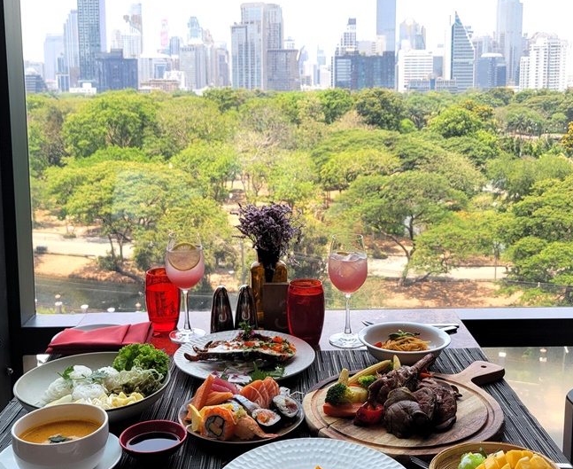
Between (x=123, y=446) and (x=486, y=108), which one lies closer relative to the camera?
(x=123, y=446)

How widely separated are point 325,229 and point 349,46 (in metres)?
0.59

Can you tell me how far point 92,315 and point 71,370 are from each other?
881 mm

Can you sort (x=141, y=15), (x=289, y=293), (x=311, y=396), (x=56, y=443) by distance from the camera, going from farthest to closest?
(x=141, y=15) → (x=289, y=293) → (x=311, y=396) → (x=56, y=443)

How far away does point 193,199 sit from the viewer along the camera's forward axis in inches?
87.8

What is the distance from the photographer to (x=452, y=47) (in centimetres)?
217

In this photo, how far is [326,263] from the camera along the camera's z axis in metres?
2.23

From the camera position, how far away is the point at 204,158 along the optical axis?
2.21 meters

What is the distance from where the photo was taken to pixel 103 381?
4.38 feet

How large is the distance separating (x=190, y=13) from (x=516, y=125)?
43.3 inches

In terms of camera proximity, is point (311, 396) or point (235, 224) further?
point (235, 224)

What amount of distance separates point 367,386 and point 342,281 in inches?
14.4

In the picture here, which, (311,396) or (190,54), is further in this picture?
(190,54)

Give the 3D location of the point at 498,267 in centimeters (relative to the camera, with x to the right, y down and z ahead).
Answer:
(69, 10, 228)

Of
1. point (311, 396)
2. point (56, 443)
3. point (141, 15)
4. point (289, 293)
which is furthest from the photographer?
point (141, 15)

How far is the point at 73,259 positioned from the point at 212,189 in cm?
51

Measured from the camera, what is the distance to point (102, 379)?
1.34 m

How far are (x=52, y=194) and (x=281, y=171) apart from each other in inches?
29.2

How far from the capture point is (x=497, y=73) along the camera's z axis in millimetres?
2193

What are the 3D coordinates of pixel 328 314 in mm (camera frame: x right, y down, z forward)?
(120, 230, 2031)

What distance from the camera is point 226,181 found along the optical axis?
7.30 ft

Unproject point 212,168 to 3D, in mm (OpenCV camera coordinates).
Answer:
(-239, -216, 2216)

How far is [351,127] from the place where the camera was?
7.25 feet
